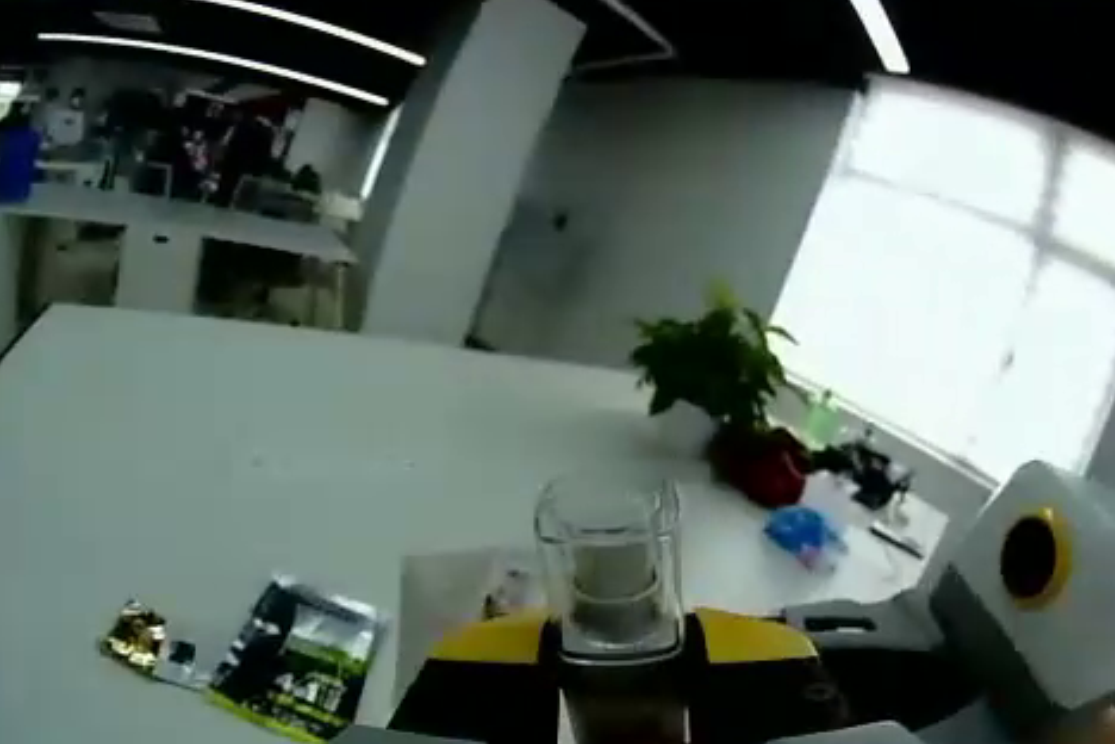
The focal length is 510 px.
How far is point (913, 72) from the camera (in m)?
1.881
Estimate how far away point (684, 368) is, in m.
1.018
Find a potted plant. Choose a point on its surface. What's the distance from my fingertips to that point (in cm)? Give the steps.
Where the fingertips would meet: pixel (595, 593), depth ~ 12.4 cm
Potted plant: pixel (713, 361), depth ~ 103.8 cm
Forward = object depth - fingertip depth = 103.8 - 12.4 = 91.4 cm
Right of the fingertips ~ 22.9 cm
Down from the fingertips ~ -12.8 cm
Distance = sqrt(forward**2 + right**2 + down**2) = sqrt(91.4**2 + 22.9**2 + (-12.8)**2) = 95.1 cm
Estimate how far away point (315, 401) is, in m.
0.711
